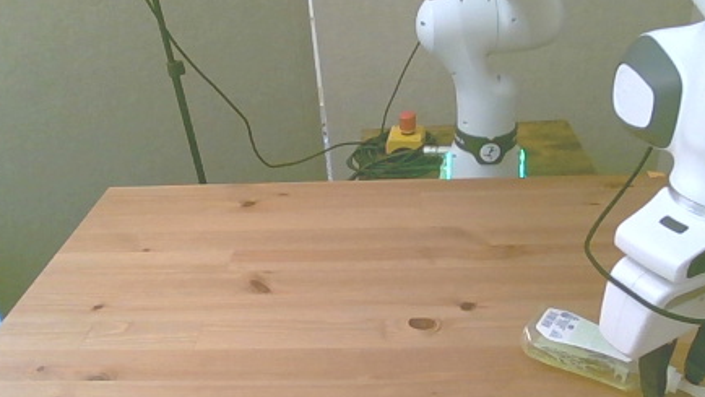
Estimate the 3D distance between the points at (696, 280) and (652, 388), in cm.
14.3
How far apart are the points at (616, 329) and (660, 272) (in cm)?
6.4
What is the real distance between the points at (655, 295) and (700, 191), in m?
0.083
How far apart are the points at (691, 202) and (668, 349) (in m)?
0.140
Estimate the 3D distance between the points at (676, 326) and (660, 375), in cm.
6.4
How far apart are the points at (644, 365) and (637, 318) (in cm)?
11.2
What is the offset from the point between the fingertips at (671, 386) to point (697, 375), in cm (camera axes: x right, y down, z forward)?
2.6, -1.0, 0.3
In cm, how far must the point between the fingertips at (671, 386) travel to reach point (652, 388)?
4.3
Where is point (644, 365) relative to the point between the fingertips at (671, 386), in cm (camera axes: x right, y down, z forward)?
-4.0, -2.7, -3.4
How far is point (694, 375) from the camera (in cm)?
61.3
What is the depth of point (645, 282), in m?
0.479
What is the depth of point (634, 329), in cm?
48.8
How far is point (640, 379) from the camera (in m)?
0.588
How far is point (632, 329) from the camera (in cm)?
49.0
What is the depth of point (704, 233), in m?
0.466
